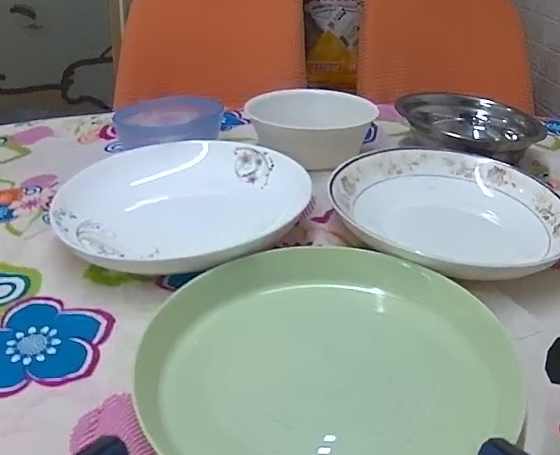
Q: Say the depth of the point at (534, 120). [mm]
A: I'd estimate 496 mm.
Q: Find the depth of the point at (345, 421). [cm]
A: Roughly 23 cm from the viewpoint.
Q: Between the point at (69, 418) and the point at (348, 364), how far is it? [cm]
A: Roughly 14 cm in a straight line.
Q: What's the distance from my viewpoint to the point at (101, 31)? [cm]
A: That's 148 cm.
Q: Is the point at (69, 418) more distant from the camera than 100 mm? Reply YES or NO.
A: YES.
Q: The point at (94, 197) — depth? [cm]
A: It's 39 cm away.
